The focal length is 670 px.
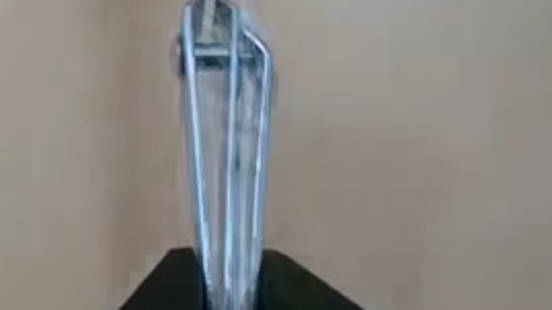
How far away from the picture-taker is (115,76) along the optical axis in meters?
0.16

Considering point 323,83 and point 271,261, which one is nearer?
point 271,261

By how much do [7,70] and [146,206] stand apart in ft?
0.17

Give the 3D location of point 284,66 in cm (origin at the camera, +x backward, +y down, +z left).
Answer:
(-16.2, -2.1, -0.1)

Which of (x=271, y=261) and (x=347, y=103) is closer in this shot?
(x=271, y=261)

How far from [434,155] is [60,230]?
9.2cm

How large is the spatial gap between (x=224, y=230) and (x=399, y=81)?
73 millimetres

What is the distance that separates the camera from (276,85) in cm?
15.9

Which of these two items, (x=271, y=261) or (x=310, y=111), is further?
(x=310, y=111)

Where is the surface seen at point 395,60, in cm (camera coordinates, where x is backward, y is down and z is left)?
(-16.1, -2.2, -2.7)

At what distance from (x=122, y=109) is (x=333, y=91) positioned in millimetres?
52

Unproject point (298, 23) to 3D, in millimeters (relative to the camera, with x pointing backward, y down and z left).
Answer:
(-162, -31, -5)

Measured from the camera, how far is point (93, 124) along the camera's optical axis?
6.44 inches

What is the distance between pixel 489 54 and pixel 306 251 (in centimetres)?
6.1

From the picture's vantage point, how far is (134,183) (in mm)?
162

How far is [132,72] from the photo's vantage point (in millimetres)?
164

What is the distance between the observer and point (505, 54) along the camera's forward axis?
16.0cm

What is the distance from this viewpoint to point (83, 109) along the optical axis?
164mm

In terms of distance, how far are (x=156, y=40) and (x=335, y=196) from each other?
5.8 cm

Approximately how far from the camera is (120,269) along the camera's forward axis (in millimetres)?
162

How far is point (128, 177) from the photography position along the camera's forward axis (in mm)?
163
